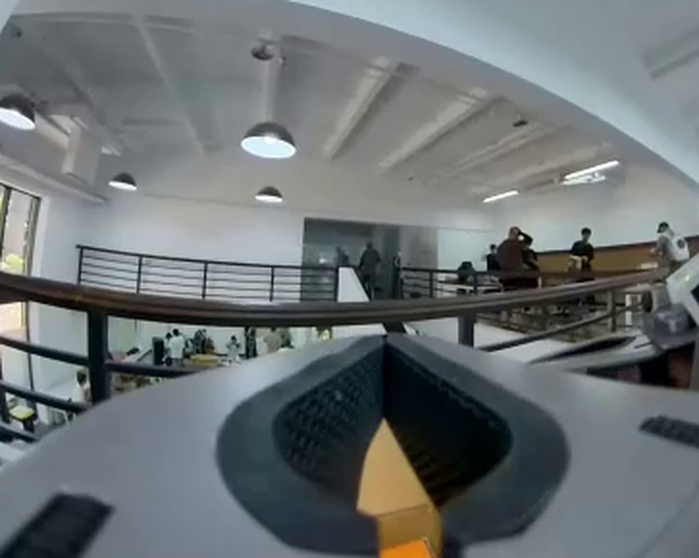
Out of the surface at x=147, y=191 and the surface at x=609, y=243, which one is the farther away?
the surface at x=147, y=191
Which is further off, the surface at x=305, y=222 or the surface at x=490, y=137?
the surface at x=305, y=222
How much further away from here is the surface at x=607, y=181 than the surface at x=605, y=68? No need to be exact. Write numbers in words.
two hundred seventy-one centimetres
